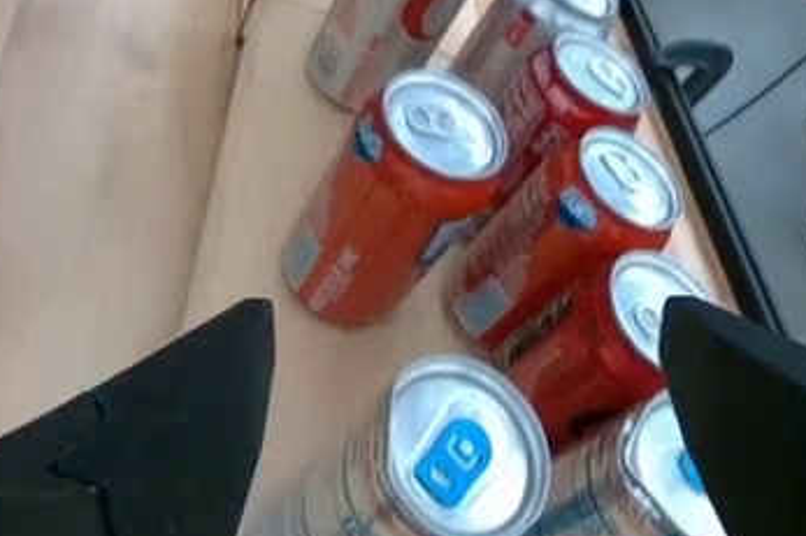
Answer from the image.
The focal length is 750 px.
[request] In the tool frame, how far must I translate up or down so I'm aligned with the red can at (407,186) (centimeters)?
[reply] down: 4.1 cm
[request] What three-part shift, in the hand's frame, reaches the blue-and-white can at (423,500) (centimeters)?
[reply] left: 0.6 cm; down: 8.3 cm; forward: 5.5 cm
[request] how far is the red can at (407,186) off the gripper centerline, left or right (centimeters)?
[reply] left: 1.0 cm
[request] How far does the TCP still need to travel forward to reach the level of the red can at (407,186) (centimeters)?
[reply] approximately 17.3 cm
